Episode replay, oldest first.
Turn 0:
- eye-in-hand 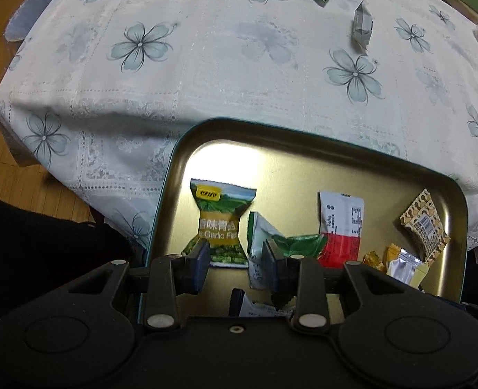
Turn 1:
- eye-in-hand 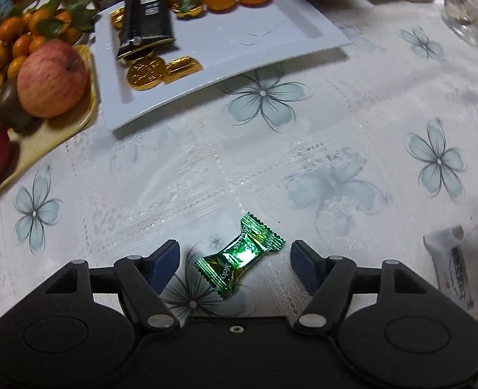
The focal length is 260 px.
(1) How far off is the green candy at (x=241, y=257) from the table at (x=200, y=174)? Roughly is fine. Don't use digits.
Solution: Seven centimetres.
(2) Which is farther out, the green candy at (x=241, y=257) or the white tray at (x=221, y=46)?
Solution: The white tray.
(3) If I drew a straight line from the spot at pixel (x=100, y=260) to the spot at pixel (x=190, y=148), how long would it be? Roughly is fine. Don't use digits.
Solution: Twelve centimetres.
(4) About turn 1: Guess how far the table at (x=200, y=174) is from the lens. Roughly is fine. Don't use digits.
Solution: Twenty centimetres.
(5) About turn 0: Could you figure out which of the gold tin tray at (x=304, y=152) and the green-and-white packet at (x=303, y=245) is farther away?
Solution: The gold tin tray.
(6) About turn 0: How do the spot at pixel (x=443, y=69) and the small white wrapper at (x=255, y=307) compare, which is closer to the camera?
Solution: The small white wrapper at (x=255, y=307).
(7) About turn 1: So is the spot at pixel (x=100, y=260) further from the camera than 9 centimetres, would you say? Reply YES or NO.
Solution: YES.
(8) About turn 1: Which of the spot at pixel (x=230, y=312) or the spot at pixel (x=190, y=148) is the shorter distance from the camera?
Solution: The spot at pixel (x=230, y=312).
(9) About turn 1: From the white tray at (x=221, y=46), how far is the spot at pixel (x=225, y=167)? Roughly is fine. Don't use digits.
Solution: Fourteen centimetres.
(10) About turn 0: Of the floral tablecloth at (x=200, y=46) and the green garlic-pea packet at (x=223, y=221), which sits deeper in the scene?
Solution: The floral tablecloth.
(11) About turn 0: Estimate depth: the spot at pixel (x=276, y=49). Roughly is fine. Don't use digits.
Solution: Twenty-six centimetres.
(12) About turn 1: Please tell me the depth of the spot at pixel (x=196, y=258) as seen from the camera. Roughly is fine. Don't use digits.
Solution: Eighteen centimetres.
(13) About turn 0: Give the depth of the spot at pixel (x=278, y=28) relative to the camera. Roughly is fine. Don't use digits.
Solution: Twenty-six centimetres.
